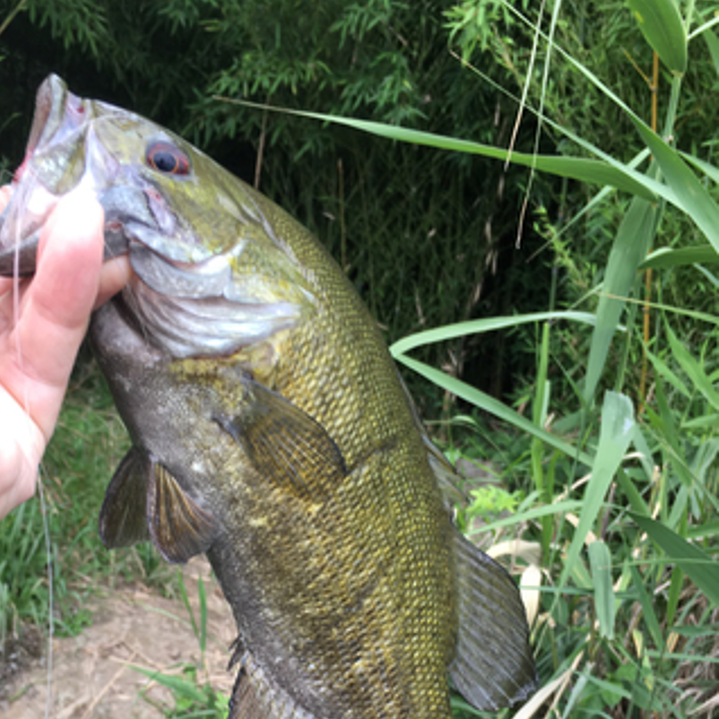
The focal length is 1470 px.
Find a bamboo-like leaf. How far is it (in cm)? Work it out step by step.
Position in the image: (494, 152)
Edge pixels: (240, 102), (661, 188)
Size in pixels = √((661 − 240)² + (188 − 102)²) = 430 px
Physical size ≈ 24.0 cm
Depth = focal length × physical size ÷ size in pixels = 1470 × 24.0 ÷ 430 = 82.0 cm
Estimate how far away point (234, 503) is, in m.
0.805
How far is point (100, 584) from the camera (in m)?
1.883
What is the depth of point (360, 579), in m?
0.838
